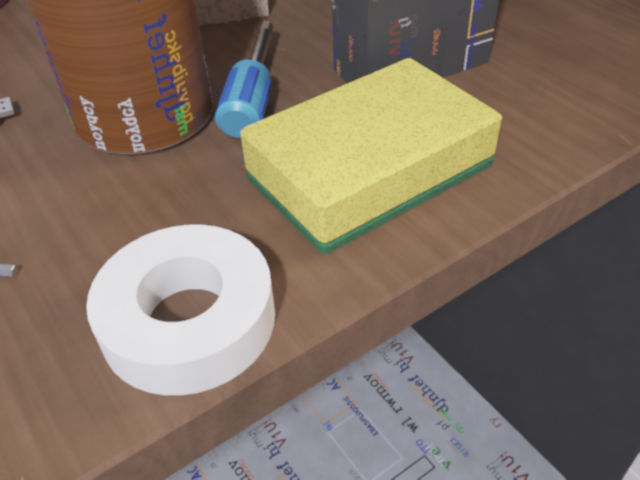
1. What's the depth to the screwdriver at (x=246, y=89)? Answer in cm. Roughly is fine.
33 cm
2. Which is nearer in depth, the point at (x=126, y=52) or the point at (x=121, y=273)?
the point at (x=121, y=273)
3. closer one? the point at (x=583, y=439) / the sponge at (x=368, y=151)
the sponge at (x=368, y=151)
